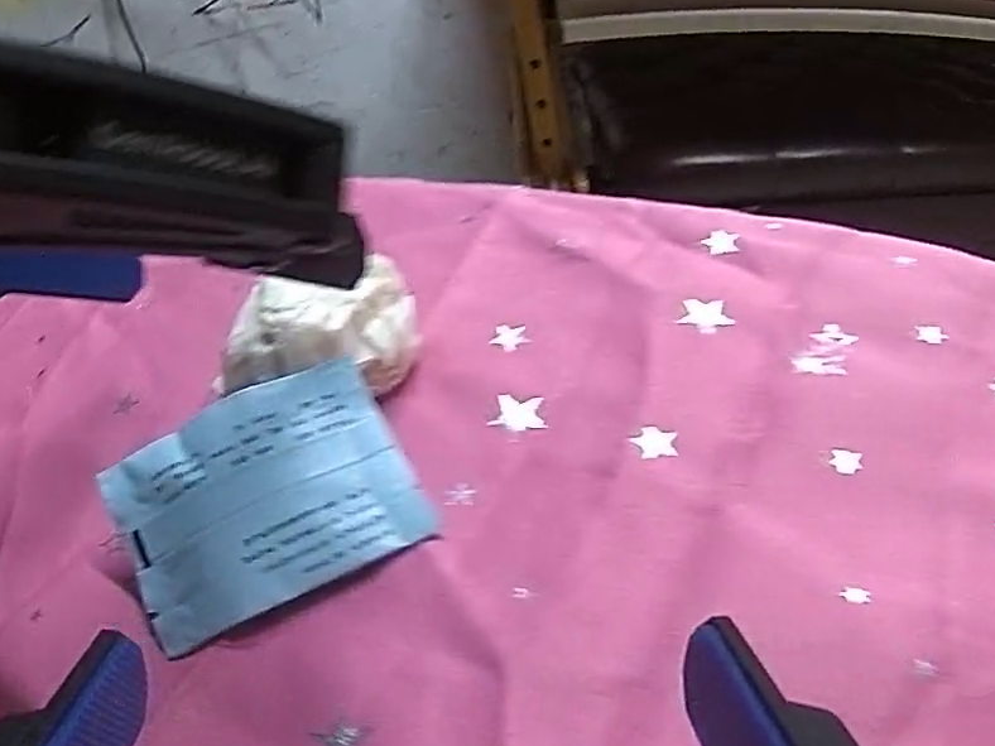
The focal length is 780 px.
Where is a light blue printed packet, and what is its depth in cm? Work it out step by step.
Position in the image: (288, 486)
Opposite edges: (135, 559), (392, 436)
Size in pixels = √((392 - 135)² + (559 - 436)²) = 285 px
Physical size ≈ 7.0 cm
Distance = focal length × physical size / size in pixels = 780 × 7.0 / 285 = 19.2 cm
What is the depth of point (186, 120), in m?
0.10
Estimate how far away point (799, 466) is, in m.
0.17
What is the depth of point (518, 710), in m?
0.15
